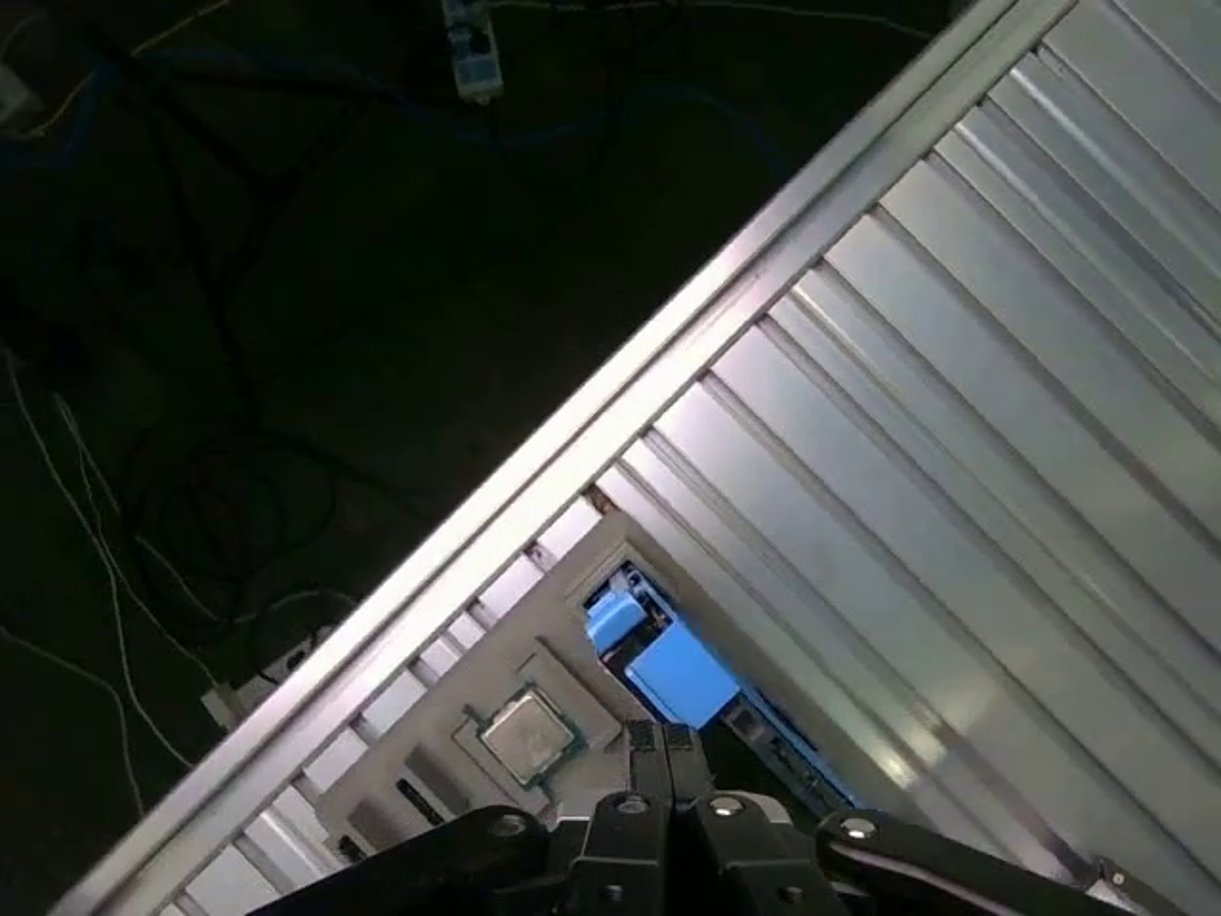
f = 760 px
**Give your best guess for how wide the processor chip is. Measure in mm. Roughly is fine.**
34

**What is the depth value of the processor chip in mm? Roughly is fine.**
344

